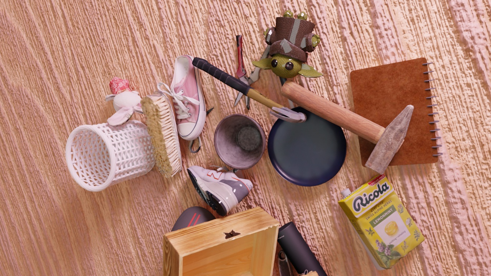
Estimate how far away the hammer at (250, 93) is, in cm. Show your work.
Edges: (192, 62), (302, 122)
Actual span across the view ≈ 31.3 cm
Span in pixels = √((302 - 192)² + (122 - 62)²) = 125 px
Focal length ≈ 350 px
Distance from the camera = focal length · actual span / span in pixels = 350 · 31.3 / 125 = 87.6 cm
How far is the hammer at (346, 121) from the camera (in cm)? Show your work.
Edges: (281, 90), (412, 116)
Actual span across the view ≈ 30.5 cm
Span in pixels = √((412 - 281)² + (116 - 90)²) = 134 px
Distance from the camera = focal length · actual span / span in pixels = 350 · 30.5 / 134 = 79.7 cm
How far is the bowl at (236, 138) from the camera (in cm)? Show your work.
Edges: (239, 114), (239, 169)
Actual span across the view ≈ 14.7 cm
Span in pixels = 169 - 114 = 55 px
Distance from the camera = focal length · actual span / span in pixels = 350 · 14.7 / 55 = 93.5 cm
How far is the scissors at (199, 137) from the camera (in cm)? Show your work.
Edges: (207, 110), (193, 153)
Actual span across the view ≈ 13.2 cm
Span in pixels = √((207 - 193)² + (153 - 110)²) = 45 px
Distance from the camera = focal length · actual span / span in pixels = 350 · 13.2 / 45 = 102.7 cm
